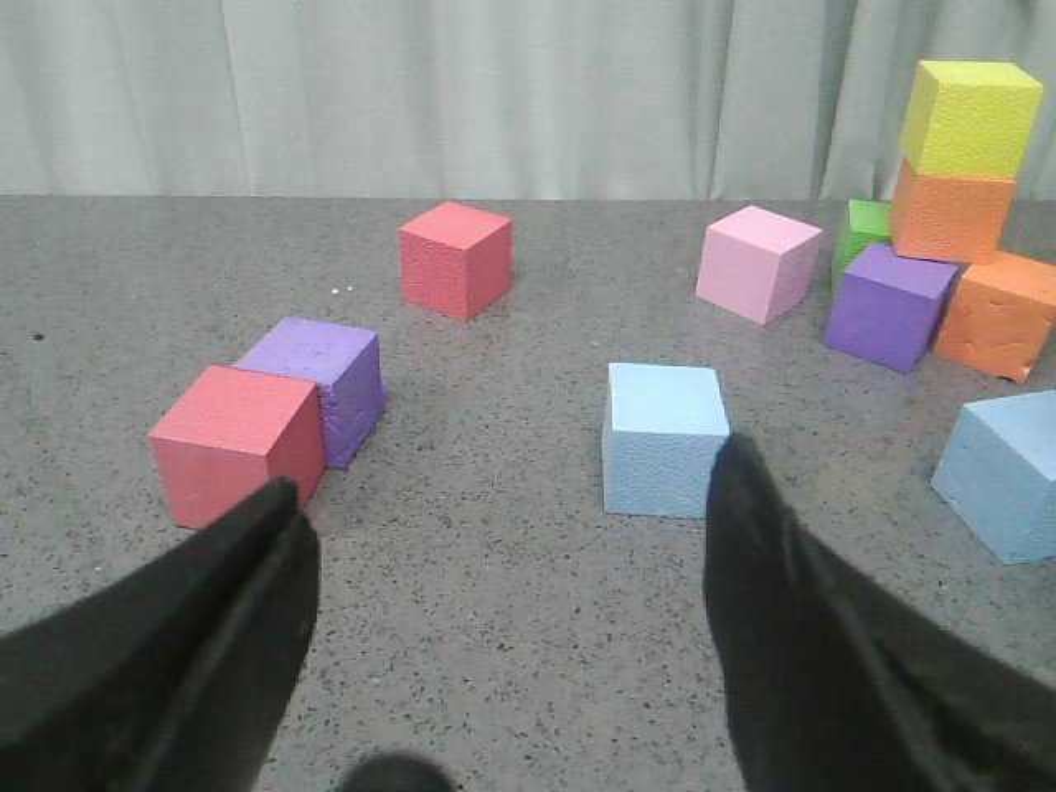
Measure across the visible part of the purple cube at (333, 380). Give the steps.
Physical span ≈ 8.1 cm
Endpoints: (279, 323), (374, 423)
Span in the image = √((374 - 279)² + (423 - 323)²) = 138 px
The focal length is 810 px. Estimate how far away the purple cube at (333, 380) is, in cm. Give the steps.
Depth = focal length × physical span / span in the image = 810 × 8.1 / 138 = 47.5 cm
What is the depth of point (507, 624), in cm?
38.0
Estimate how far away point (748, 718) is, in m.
0.100
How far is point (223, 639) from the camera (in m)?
0.083
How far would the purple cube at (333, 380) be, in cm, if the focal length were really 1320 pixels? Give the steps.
Depth = focal length × physical span / span in the image = 1320 × 8.1 / 138 = 77.5 cm
